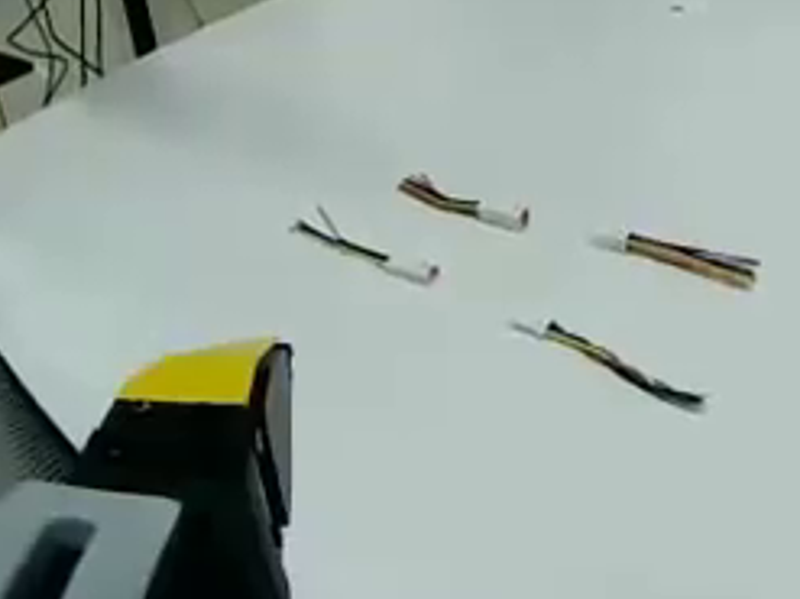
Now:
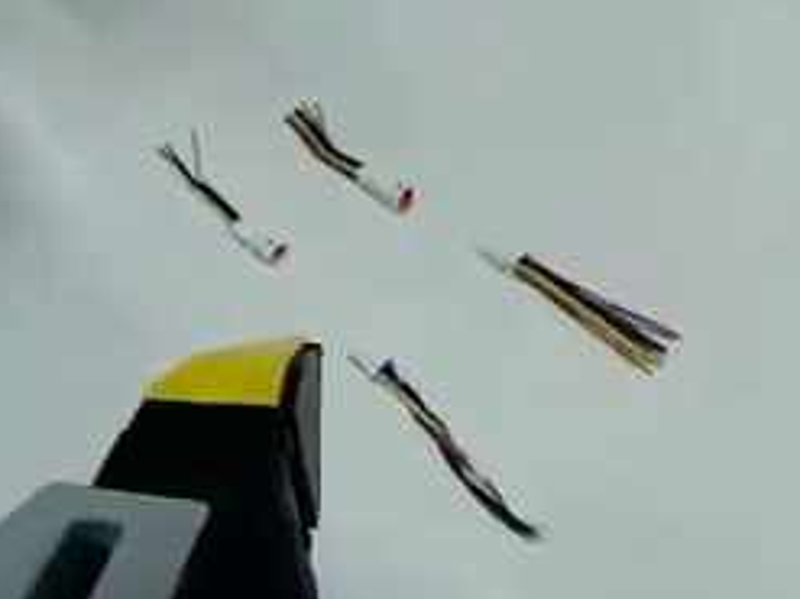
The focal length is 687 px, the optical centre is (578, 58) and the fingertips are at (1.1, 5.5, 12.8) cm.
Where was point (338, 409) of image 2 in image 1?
[520, 362]
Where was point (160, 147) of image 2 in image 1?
[294, 224]
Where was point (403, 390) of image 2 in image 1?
[570, 338]
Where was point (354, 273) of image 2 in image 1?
[499, 275]
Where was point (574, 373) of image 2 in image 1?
[693, 300]
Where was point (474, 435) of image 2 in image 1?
[633, 353]
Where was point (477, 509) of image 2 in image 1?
[651, 399]
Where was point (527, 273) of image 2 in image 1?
[635, 246]
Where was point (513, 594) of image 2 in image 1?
[698, 449]
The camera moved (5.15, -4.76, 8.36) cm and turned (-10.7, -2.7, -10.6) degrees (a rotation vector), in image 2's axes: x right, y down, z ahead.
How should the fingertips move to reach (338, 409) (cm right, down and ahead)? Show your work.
Same point in image 1: (520, 362)
Lens distortion: too large to triangulate
Estimated depth ~ 19.7 cm
Right of the camera ~ -8.0 cm
Down from the camera ~ 11.7 cm
From the fingertips = (right, down, depth) - fingertips = (-8.0, 11.7, 19.7) - (1.1, 5.5, 12.8) = (-9.1, 6.2, 6.9) cm
Between the fingers? no
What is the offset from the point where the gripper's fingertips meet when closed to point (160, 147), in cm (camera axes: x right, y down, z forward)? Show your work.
Same point in image 1: (294, 224)
Lens distortion: too large to triangulate
Estimated depth ~ 28.8 cm
Right of the camera ~ -20.4 cm
Down from the camera ~ 4.3 cm
From the fingertips = (right, down, depth) - fingertips = (-20.4, 4.3, 28.8) - (1.1, 5.5, 12.8) = (-21.5, -1.2, 16.0) cm
Between the fingers? no
